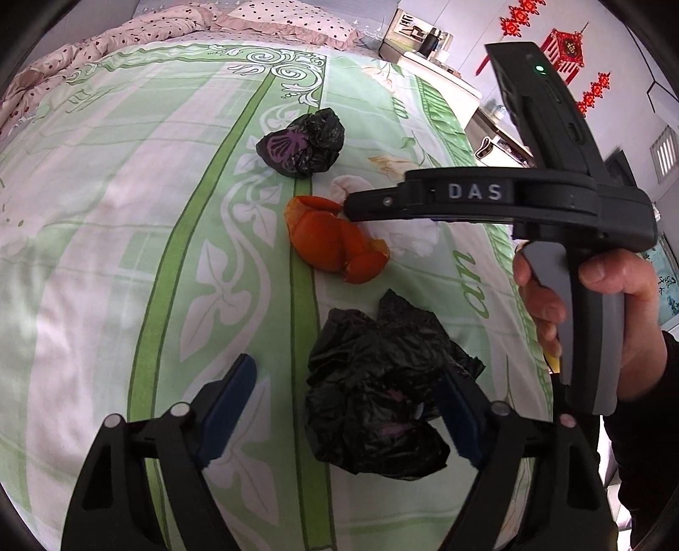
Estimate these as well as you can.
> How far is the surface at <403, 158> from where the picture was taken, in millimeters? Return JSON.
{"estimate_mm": 285}
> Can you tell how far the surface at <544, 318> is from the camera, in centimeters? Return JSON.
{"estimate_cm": 10.8}
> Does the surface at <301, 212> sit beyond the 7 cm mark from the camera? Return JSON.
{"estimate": true}
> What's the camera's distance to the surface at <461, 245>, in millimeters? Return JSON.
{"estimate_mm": 228}
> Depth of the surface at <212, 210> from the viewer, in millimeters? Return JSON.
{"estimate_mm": 172}
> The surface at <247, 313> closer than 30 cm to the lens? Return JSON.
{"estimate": true}
